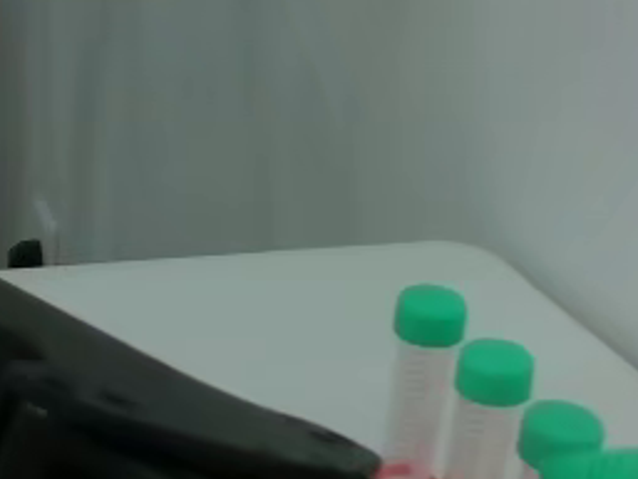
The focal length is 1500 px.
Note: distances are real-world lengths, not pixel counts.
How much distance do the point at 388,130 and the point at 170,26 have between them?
35.4 cm

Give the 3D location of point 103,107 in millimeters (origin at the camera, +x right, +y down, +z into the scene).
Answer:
(-197, -120, 1366)

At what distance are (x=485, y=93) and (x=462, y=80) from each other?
0.069ft

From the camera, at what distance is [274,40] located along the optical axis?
3.362 feet

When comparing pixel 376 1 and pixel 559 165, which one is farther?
pixel 376 1

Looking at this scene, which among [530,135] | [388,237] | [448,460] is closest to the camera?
[448,460]

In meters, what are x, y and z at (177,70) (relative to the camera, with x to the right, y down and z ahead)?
(-0.113, -0.134, 1.192)

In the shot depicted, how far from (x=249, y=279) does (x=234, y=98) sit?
386mm

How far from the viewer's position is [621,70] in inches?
27.69

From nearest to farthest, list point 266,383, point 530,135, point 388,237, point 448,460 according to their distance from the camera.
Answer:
point 448,460
point 266,383
point 530,135
point 388,237

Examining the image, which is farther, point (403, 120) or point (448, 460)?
point (403, 120)

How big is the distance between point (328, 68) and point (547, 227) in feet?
0.80

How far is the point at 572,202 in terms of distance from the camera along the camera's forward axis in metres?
0.75

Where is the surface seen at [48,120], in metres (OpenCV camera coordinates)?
(-0.275, -0.121, 1.521)

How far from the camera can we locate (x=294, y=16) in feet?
3.26

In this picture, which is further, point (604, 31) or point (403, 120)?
point (403, 120)

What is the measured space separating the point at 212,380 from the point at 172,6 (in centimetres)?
60.5

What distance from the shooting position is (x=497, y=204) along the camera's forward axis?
31.77 inches

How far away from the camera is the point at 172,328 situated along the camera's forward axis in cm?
67.8

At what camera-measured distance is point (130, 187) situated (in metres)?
1.32

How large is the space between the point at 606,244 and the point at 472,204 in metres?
0.12

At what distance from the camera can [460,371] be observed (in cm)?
42.1

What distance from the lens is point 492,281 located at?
78.0cm
